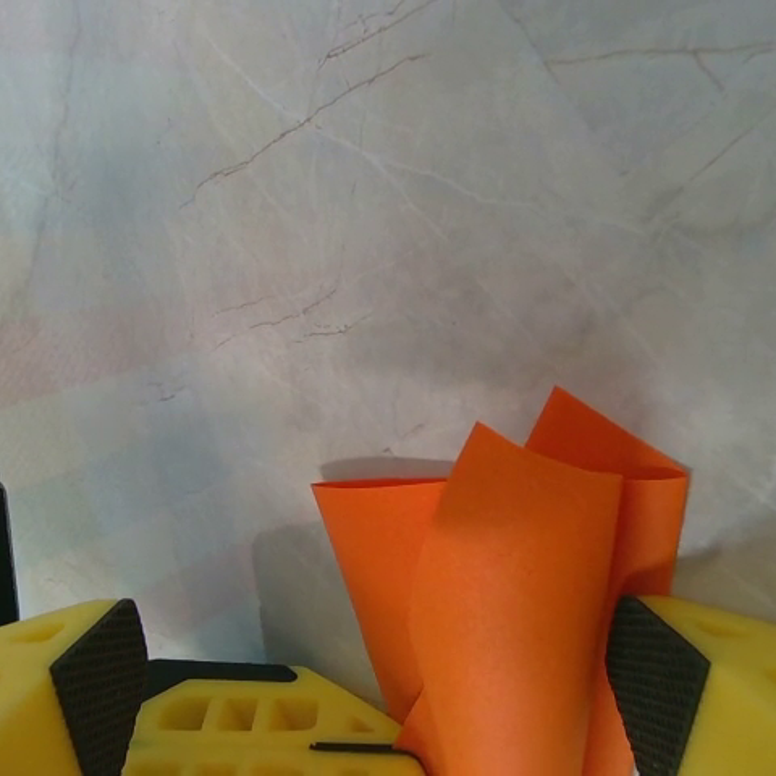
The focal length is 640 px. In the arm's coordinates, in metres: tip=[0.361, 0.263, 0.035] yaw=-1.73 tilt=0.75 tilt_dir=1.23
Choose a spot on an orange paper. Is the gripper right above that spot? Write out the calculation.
Orange paper: at (489, 573)
Where the gripper would land: (407, 607)
Gap right in the picture: about 0.014 m
Gap up in the picture: about 0.013 m
Picture right, in the arm's axes = (cos(yaw), sin(yaw)) = (cos(-1.73), sin(-1.73)) = (-0.159, -0.987)
Picture up, in the arm's axes = (-sin(yaw), cos(yaw)) = (0.987, -0.159)
Move = gap right * picture right + gap up * picture up = 0.014 * (-0.159, -0.987) + 0.013 * (0.987, -0.159) = (0.011, -0.016) m
Target = tip + move = (0.361, 0.263) + (0.011, -0.016) = (0.372, 0.247) m
Length of the move = sqrt(0.011^2 + (-0.016)^2) = 0.019 m
Lined up (within 0.02 m)? 0.019 < 0.02, so yes
